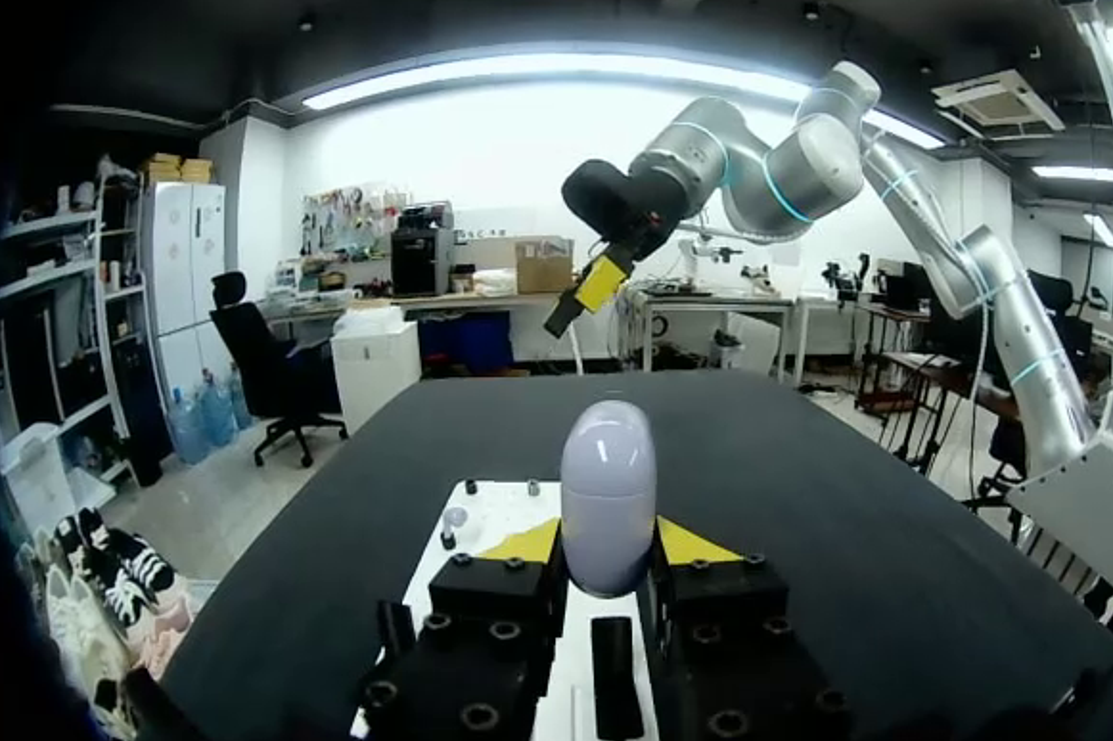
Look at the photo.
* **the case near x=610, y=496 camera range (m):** 0.096
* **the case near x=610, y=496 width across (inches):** 1.0
